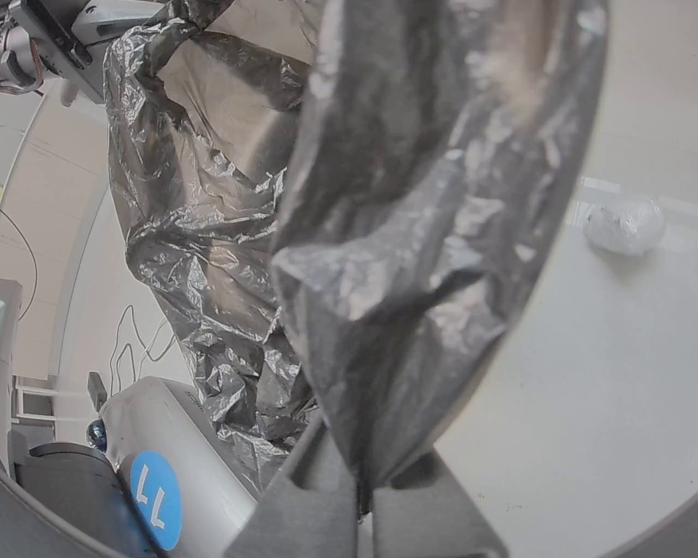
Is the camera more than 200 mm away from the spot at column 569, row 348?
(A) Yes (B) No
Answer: A
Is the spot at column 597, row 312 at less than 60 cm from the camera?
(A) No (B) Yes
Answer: B
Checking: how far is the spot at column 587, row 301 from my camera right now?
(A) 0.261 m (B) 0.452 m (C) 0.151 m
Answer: A
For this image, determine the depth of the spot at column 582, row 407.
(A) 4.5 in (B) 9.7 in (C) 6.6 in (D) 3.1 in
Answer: B
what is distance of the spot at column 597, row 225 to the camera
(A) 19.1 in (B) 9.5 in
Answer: B
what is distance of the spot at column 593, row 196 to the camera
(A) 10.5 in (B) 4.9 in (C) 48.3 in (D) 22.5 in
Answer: A
